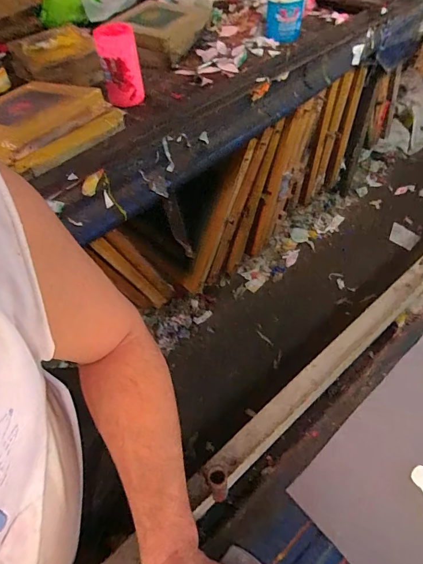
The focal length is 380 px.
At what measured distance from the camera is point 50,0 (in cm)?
128.9

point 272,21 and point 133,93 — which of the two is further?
point 272,21

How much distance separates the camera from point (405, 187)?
2.06m

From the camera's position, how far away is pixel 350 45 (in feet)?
4.15

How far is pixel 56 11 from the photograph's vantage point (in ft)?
4.30

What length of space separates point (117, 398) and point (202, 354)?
1.19 meters

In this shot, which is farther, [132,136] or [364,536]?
[132,136]

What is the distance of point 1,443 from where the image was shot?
0.923 ft

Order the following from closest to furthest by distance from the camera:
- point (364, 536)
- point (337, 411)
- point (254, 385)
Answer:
point (364, 536)
point (337, 411)
point (254, 385)

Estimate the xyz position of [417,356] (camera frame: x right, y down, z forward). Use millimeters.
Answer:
(294, 106, 543)

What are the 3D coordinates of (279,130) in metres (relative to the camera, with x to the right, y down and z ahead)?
(0.224, -0.507, 1.257)

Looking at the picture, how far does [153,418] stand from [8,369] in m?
0.17

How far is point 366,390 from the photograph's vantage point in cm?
51.7

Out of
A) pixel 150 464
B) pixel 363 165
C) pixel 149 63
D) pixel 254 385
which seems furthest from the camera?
pixel 363 165

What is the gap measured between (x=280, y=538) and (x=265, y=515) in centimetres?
2.8

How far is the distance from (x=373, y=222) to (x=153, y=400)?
1.84 metres

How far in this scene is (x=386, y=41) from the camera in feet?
4.49

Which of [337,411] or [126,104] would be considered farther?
[126,104]

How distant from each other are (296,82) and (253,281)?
82.9cm

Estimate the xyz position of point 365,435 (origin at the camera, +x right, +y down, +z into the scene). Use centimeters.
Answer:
(19.2, 19.2, 47.5)

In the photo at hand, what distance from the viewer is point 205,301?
5.536 ft

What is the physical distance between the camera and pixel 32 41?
1.14m

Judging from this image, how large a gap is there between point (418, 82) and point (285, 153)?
1.63 meters
